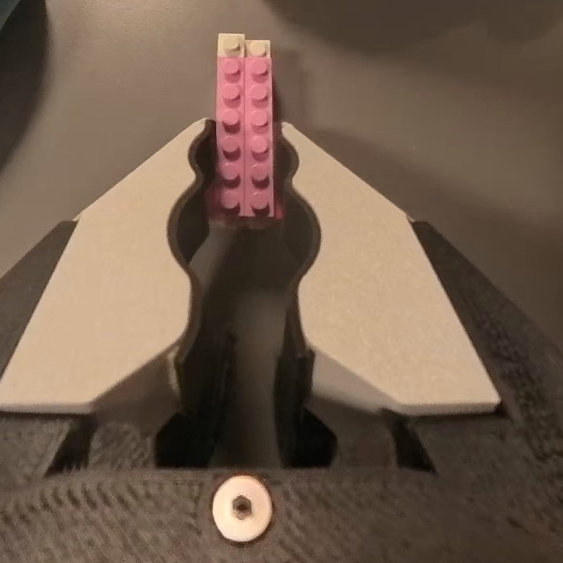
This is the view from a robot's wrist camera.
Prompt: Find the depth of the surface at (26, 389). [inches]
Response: 3 inches

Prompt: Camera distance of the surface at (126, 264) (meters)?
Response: 0.08 meters

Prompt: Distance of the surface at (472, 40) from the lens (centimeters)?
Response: 16 centimeters

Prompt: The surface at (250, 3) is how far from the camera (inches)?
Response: 6 inches

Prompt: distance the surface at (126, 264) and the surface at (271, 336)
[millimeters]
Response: 67 millimeters

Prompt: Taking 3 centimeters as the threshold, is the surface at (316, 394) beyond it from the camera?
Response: yep

